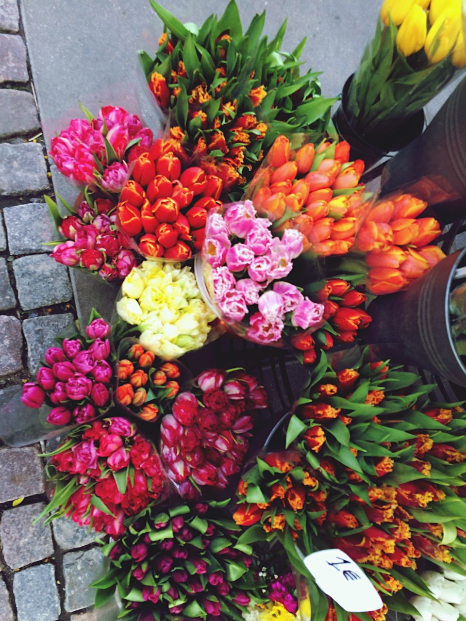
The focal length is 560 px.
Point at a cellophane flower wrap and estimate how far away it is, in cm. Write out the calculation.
Location: (255, 276)
Endpoints: (217, 212), (287, 336)
Span in pixels = √((287 − 217)² + (336 − 212)²) = 142 px
True span ≈ 19.4 cm
Depth = focal length × true span ÷ span in pixels = 560 × 19.4 ÷ 142 = 76.5 cm
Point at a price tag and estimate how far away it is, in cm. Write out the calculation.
Location: (343, 580)
Endpoints: (310, 554), (377, 609)
Span in pixels = √((377 − 310)² + (609 − 554)²) = 87 px
True span ≈ 10.8 cm
Depth = focal length × true span ÷ span in pixels = 560 × 10.8 ÷ 87 = 69.5 cm
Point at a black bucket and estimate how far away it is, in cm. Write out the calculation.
Location: (375, 138)
Endpoints: (335, 126), (414, 139)
Span in pixels = √((414 − 335)² + (139 − 126)²) = 80 px
True span ≈ 15.2 cm
Depth = focal length × true span ÷ span in pixels = 560 × 15.2 ÷ 80 = 106.4 cm
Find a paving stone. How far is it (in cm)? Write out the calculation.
Location: (81, 578)
Endpoints: (71, 612), (89, 549)
Span in pixels = √((89 − 71)² + (612 − 549)²) = 66 px
True span ≈ 12.9 cm
Depth = focal length × true span ÷ span in pixels = 560 × 12.9 ÷ 66 = 109.5 cm
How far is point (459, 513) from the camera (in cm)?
80.0
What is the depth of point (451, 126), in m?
0.888
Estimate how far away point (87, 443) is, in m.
0.825
